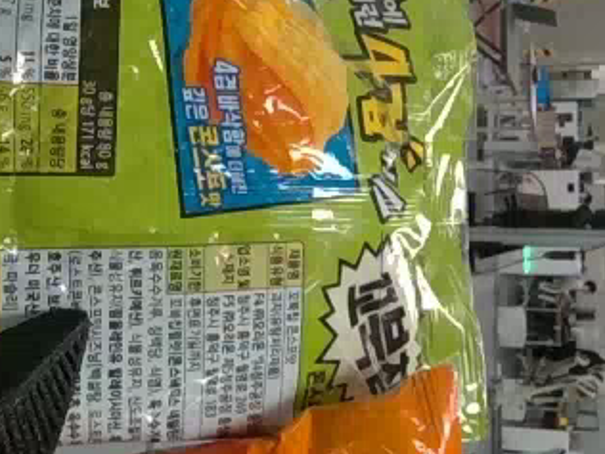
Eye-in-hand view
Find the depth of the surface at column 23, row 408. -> 13.3 centimetres.
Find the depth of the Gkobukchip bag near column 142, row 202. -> 19.1 centimetres.
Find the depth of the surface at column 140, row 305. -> 19.6 centimetres.
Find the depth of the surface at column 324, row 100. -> 20.4 centimetres.
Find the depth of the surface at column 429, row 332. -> 22.9 centimetres.
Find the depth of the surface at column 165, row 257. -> 19.5 centimetres.
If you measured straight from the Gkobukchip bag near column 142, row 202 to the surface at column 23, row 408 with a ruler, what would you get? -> 6.9 centimetres.
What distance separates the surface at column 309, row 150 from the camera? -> 20.3 centimetres.
